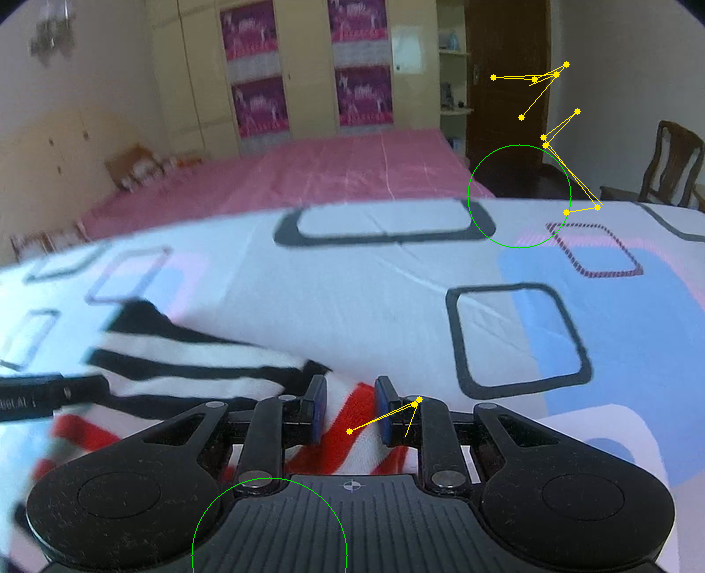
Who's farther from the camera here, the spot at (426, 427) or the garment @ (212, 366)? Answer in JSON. {"answer": "garment @ (212, 366)"}
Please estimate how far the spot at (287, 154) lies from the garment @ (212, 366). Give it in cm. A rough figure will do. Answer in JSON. {"answer_cm": 157}
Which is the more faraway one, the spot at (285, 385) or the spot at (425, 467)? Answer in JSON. {"answer": "spot at (285, 385)"}
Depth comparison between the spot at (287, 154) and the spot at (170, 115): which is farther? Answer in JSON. {"answer": "spot at (170, 115)"}
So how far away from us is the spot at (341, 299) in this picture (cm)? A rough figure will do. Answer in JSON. {"answer_cm": 27}
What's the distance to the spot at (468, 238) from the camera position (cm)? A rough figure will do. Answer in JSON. {"answer_cm": 33}
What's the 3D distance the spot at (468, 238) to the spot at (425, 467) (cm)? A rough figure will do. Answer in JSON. {"answer_cm": 31}
